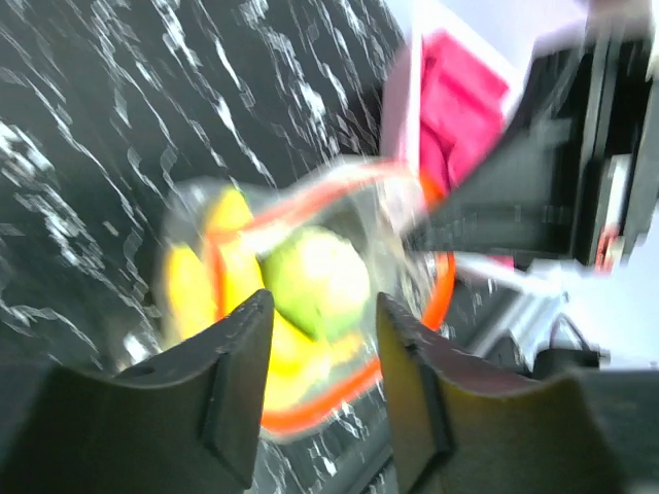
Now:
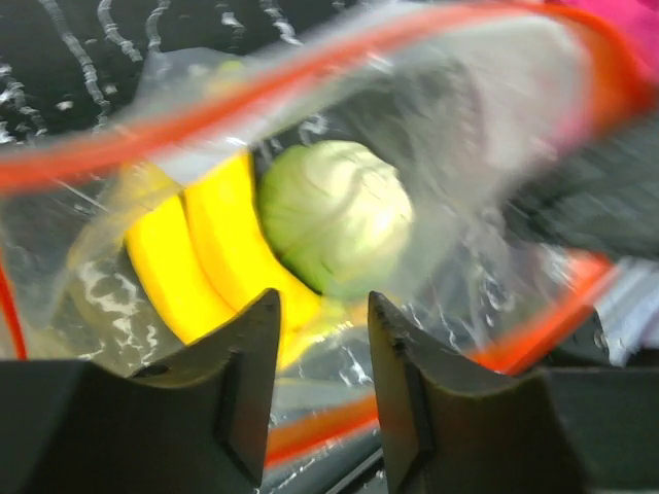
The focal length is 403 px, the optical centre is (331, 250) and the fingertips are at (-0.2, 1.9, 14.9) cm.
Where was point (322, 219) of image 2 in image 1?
[311, 280]
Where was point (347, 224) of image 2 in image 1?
[328, 282]
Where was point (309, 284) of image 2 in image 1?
[305, 330]
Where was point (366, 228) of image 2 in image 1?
[340, 284]
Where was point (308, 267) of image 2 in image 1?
[305, 315]
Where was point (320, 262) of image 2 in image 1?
[313, 310]
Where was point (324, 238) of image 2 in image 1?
[314, 293]
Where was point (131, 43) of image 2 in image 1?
[150, 177]
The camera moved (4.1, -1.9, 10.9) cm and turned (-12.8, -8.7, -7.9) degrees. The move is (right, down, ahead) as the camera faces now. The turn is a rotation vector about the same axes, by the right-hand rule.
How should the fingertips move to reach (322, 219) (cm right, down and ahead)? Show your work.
Match in image 1: (311, 280)
Lens distortion: small
With the camera's turn undone = (311, 280) rotated by (12.8, 8.7, 7.9) degrees = (375, 191)
Disparity in x = 375 - 322 = 53 px
Pixels from centre = 375 - 331 = 44 px
Depth = (focal length · move right - pixels from centre · move ahead) / disparity = (403 · 4.1 - 44 · 10.9) / 53 = (1652.3 - 479.6) / 53 = 1172.7 / 53 = 22.1 cm
Right of the camera = (x - centre x) · depth / focal length = (322 - 331) · 22.1 / 403 = -0.5 cm
Down from the camera = (y - centre y) · depth / focal length = (219 - 250) · 22.1 / 403 = -1.7 cm
Offset = (right, down, depth) - fingertips = (-0.5, -1.7, 22.1) - (-0.2, 1.9, 14.9) = (-0.3, -3.6, 7.2) cm
If I closed now, would that point be between the fingertips? no
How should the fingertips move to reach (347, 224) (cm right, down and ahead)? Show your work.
Match in image 1: (328, 282)
Lens distortion: small
With the camera's turn undone = (328, 282) rotated by (12.8, 8.7, 7.9) degrees = (392, 195)
Disparity in x = 392 - 347 = 45 px
Pixels from centre = 392 - 331 = 61 px
Depth = (focal length · move right - pixels from centre · move ahead) / disparity = (403 · 4.1 - 61 · 10.9) / 45 = (1652.3 - 664.9) / 45 = 987.4 / 45 = 21.9 cm
Right of the camera = (x - centre x) · depth / focal length = (347 - 331) · 21.9 / 403 = 0.9 cm
Down from the camera = (y - centre y) · depth / focal length = (224 - 250) · 21.9 / 403 = -1.4 cm
Offset = (right, down, depth) - fingertips = (0.9, -1.4, 21.9) - (-0.2, 1.9, 14.9) = (1.1, -3.3, 7.0) cm
If I closed now, would that point be between the fingertips? no
